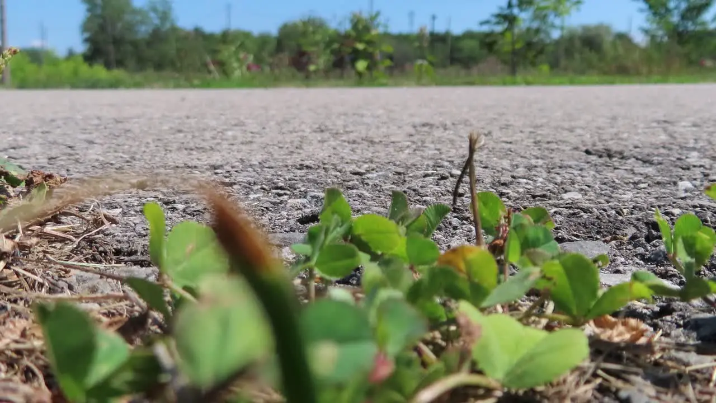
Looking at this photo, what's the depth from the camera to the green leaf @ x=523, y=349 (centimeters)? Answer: Estimated at 18.1 cm.
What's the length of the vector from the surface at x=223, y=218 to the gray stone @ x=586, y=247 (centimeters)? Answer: ~17.7 cm
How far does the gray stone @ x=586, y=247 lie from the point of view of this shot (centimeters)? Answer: Somewhere near 28.3 cm.
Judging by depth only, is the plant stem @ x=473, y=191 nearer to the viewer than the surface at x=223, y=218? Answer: No.
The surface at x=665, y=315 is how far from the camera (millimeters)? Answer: About 227 mm.
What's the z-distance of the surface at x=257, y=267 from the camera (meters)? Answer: About 0.135 m.
